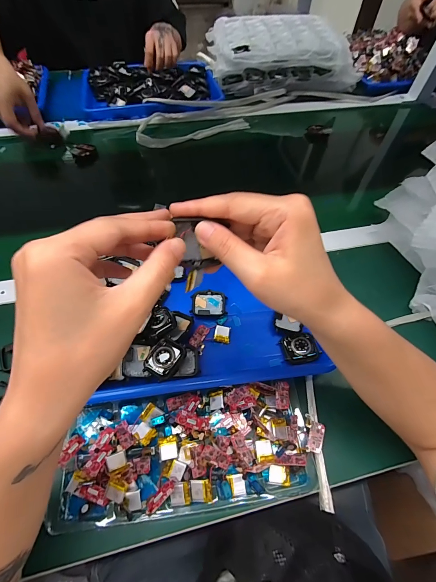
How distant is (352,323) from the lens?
0.651ft

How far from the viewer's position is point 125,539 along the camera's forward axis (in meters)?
0.267

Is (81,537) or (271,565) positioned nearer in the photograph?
(81,537)

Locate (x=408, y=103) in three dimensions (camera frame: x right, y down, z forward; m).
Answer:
(0.485, -0.478, 0.724)

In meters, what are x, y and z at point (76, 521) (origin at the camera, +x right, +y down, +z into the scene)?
(-0.132, 0.215, 0.265)

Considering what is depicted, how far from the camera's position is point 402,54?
0.725 m

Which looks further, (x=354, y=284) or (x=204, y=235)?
(x=354, y=284)

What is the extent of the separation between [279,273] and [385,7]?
5.422 feet

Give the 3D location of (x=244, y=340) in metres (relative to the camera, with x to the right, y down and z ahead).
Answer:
(0.034, 0.062, 0.356)

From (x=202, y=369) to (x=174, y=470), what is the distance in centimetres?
10.2

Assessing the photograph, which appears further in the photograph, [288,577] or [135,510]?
[288,577]

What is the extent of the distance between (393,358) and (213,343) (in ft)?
0.634

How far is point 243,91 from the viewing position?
703 millimetres

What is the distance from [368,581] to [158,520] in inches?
9.94

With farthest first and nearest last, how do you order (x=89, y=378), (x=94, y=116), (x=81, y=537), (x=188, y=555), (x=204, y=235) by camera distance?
(x=94, y=116) → (x=188, y=555) → (x=81, y=537) → (x=204, y=235) → (x=89, y=378)

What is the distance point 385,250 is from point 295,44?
1.884ft

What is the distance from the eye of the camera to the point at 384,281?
0.420 meters

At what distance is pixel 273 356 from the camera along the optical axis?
346mm

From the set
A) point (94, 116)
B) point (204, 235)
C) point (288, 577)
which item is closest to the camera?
point (204, 235)

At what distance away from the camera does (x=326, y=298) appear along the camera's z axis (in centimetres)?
18.6

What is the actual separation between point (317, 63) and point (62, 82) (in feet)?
2.149

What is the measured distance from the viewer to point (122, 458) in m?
0.283

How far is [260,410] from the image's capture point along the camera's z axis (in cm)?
31.1
